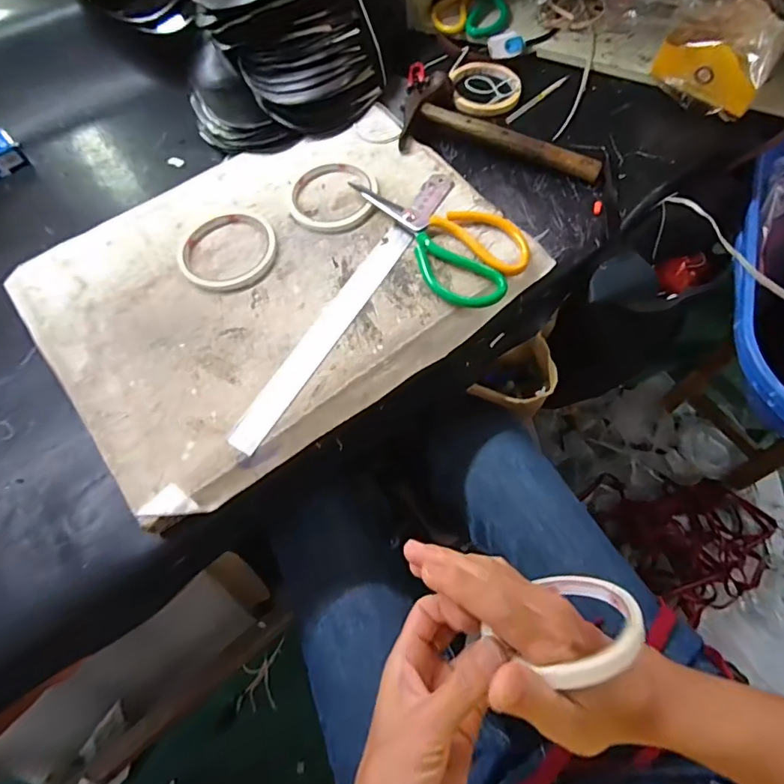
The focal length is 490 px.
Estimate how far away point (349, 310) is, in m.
0.443
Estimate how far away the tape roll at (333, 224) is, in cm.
49.2
